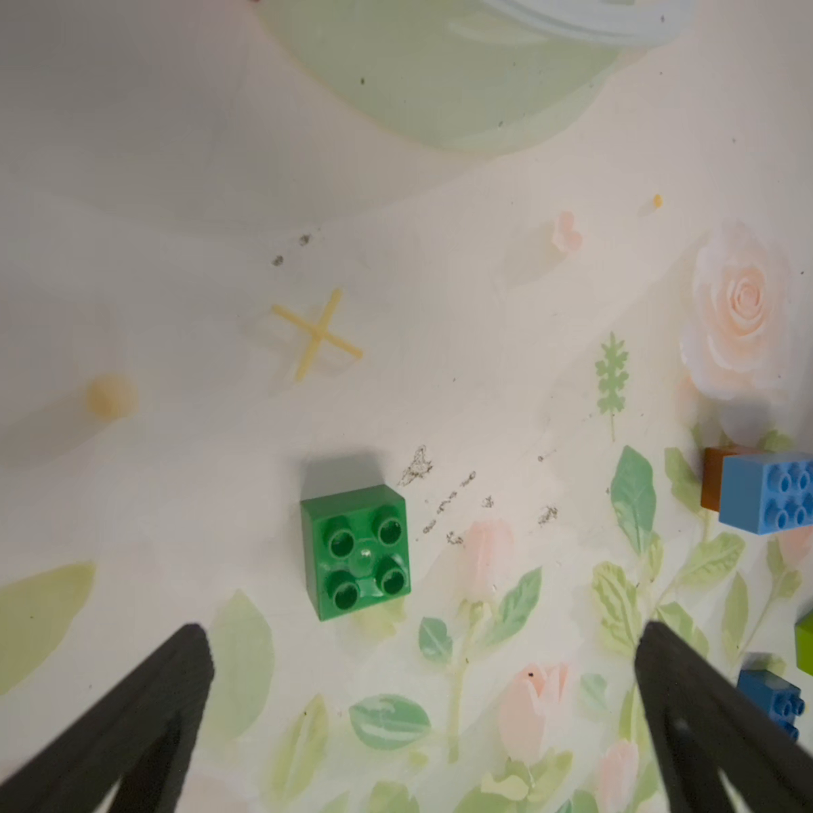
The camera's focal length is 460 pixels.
Question: Shove the dark green lego brick at pixel column 353, row 523 away from the light blue brick at pixel column 778, row 486: does it go right or left in this picture?
Answer: left

Question: Suppose the light blue brick at pixel column 778, row 486 gets bumped leftward in the photo. Does that move it toward the centre?
Answer: yes

